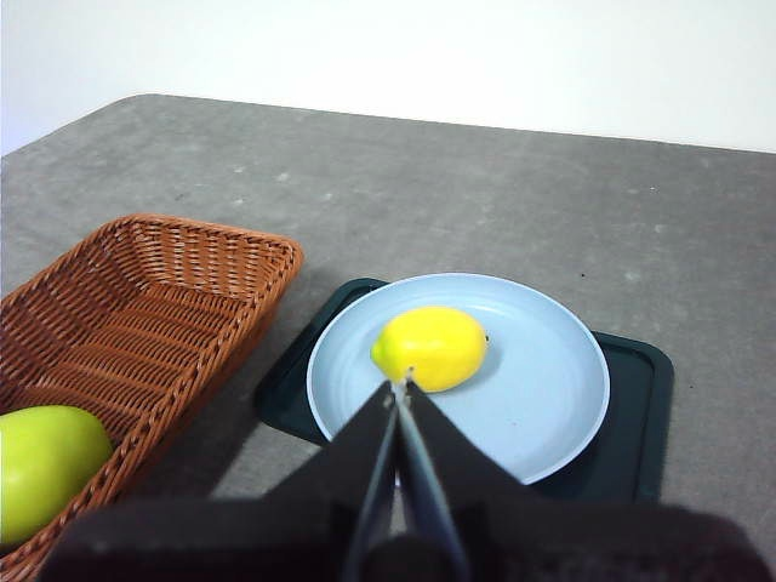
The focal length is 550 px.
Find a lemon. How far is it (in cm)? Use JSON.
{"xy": [432, 348], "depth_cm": 34.4}
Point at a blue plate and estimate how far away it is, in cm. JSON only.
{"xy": [547, 387], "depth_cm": 36.8}
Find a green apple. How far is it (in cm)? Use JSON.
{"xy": [43, 468], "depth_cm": 28.1}
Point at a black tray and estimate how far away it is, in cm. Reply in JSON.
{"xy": [637, 423], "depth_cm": 34.9}
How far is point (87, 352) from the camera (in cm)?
43.5
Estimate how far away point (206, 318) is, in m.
0.454
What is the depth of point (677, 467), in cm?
32.9
